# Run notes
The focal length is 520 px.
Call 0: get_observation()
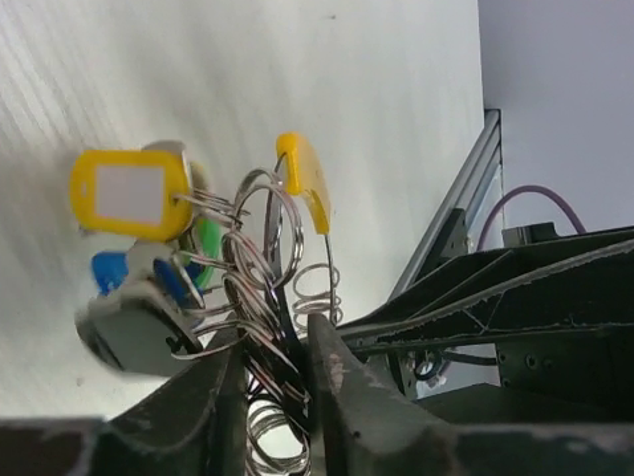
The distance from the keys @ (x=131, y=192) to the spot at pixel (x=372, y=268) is 24.8 cm.
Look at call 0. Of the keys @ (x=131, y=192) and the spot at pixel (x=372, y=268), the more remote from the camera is the spot at pixel (x=372, y=268).
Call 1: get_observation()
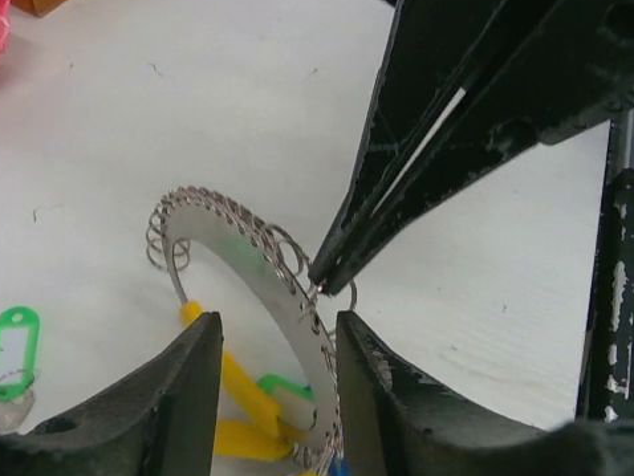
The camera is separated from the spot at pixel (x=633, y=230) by 32.2 cm.
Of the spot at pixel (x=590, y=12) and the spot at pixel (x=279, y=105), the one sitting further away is the spot at pixel (x=279, y=105).
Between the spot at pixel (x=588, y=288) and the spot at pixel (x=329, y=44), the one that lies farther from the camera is the spot at pixel (x=329, y=44).
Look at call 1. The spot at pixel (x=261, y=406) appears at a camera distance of 22.1 cm.
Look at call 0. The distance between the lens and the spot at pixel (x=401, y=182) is 40.4 cm.
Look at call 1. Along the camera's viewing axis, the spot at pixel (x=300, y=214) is 30.3 cm out.
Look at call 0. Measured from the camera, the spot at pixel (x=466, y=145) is 56.1 cm away.
